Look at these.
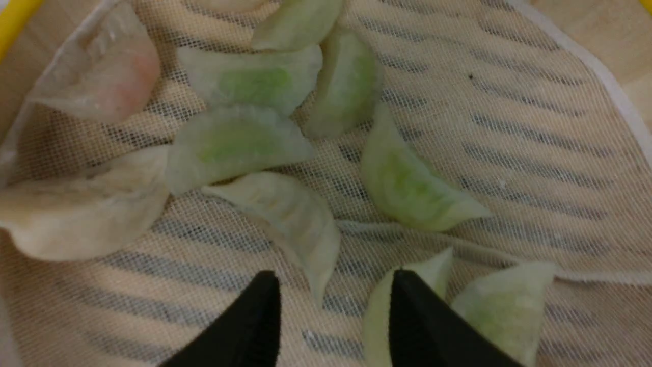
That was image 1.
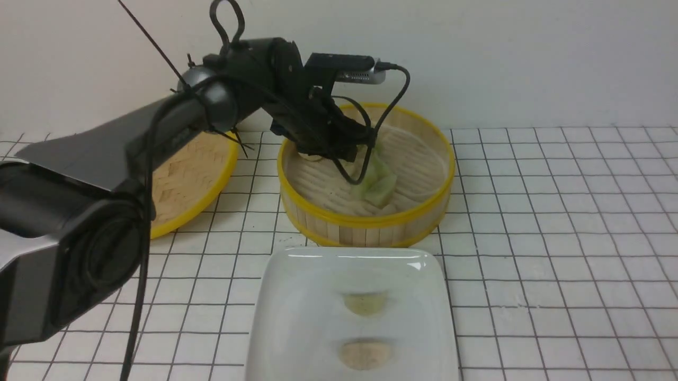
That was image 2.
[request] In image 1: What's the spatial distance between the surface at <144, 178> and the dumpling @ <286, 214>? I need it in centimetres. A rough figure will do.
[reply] Approx. 5 cm.
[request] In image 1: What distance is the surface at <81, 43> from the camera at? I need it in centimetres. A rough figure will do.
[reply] Approx. 16 cm.
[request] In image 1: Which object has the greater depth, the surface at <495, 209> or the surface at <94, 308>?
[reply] The surface at <495, 209>.
